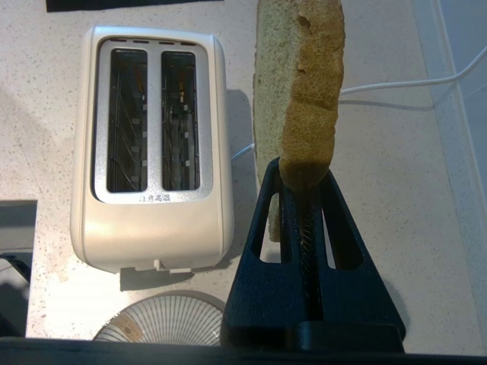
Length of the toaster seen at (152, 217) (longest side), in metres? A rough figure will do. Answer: around 0.21 m
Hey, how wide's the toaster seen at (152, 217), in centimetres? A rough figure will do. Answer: around 12 cm
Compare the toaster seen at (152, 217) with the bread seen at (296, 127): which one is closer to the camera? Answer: the bread
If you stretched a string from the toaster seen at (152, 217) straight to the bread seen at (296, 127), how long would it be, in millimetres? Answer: around 201 mm
